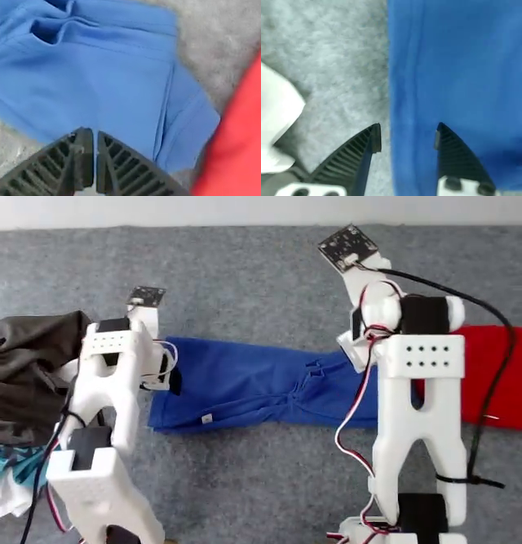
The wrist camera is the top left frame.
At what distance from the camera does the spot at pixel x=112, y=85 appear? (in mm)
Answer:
252 mm
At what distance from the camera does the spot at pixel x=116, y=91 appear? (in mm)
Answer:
253 mm
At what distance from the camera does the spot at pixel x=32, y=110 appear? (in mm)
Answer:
245 mm
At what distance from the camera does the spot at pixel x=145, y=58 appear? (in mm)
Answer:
254 mm
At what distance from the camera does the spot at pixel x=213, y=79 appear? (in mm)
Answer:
284 mm
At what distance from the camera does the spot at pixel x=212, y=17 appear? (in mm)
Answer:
276 mm
